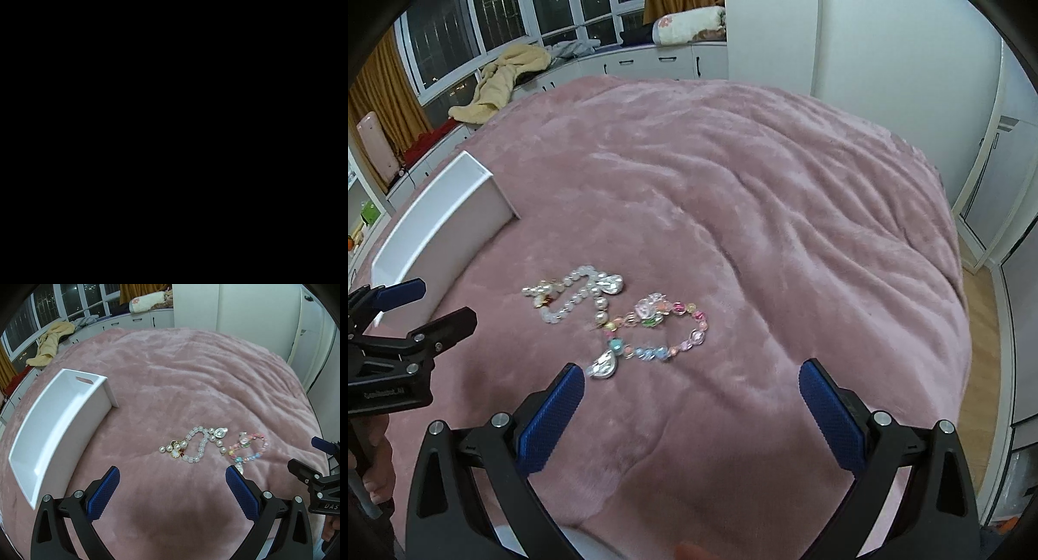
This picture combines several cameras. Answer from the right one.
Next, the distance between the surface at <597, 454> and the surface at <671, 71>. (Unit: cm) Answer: Estimated: 187.0 centimetres.
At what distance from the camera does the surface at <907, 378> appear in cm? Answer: Roughly 14.0 centimetres.
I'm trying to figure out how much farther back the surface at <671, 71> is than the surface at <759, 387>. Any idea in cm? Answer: by 110.6 centimetres
